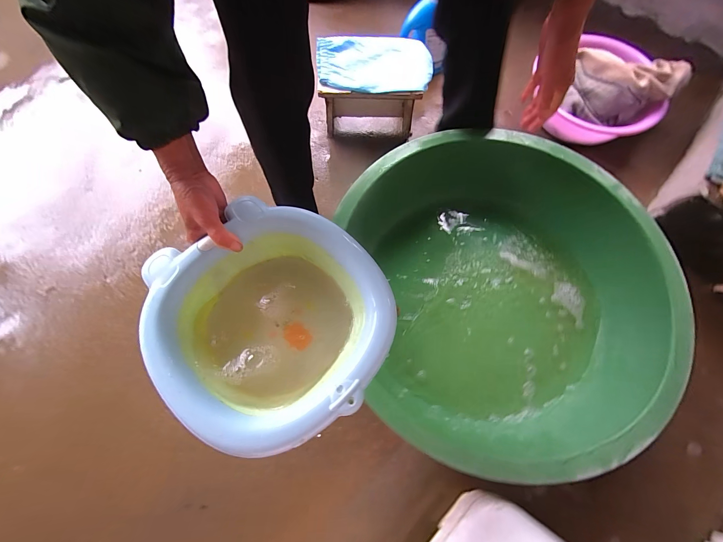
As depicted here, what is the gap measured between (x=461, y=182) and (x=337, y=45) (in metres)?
0.512

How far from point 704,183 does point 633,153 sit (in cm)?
39.4

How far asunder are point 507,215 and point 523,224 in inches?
1.99

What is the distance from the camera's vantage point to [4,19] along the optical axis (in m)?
1.181

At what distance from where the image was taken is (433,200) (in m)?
0.953

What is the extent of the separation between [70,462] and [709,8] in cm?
218.5

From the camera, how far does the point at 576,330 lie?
29.38 inches

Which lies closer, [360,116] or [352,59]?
[352,59]

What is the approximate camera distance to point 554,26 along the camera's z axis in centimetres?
41.4

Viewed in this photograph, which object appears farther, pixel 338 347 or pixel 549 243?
pixel 549 243

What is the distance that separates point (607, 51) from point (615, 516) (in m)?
1.188

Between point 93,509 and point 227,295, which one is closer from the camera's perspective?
point 227,295

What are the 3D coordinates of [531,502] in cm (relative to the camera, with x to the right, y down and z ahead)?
(35.2, 47.8, 63.0)

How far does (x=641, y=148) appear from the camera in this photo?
104.2 centimetres

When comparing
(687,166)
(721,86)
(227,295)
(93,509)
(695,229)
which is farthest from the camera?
(721,86)

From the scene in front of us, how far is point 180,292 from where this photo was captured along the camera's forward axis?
14.62 inches

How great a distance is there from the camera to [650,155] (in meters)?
1.001

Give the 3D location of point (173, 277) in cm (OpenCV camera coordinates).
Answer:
(-22.8, 0.7, 36.9)

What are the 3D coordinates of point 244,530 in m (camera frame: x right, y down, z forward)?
(-0.258, 0.569, 0.668)

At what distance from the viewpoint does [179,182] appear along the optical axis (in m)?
0.366

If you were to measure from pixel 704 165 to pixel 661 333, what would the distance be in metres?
0.489

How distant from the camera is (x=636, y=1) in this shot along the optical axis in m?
1.106

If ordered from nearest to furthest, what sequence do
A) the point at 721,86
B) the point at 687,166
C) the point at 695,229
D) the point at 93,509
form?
the point at 93,509 → the point at 695,229 → the point at 687,166 → the point at 721,86
